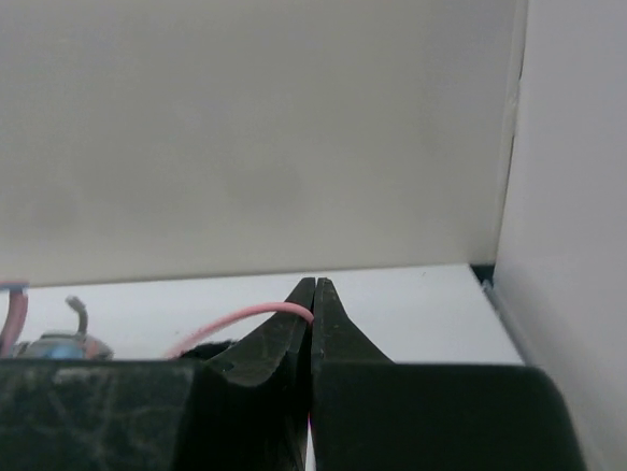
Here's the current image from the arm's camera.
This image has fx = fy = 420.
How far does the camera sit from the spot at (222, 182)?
Looks like 705 millimeters.
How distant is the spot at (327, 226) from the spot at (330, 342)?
Close to 668 millimeters.
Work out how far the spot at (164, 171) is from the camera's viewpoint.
I'd estimate 694 millimeters.
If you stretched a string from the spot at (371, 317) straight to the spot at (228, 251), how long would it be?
That's roughly 287 millimeters.
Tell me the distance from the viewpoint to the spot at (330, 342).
88 millimeters, roughly.
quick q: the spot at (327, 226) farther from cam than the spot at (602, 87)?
Yes.
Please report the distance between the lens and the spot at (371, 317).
I'd say 693 millimeters.
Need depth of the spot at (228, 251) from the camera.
It's about 782 millimeters away.
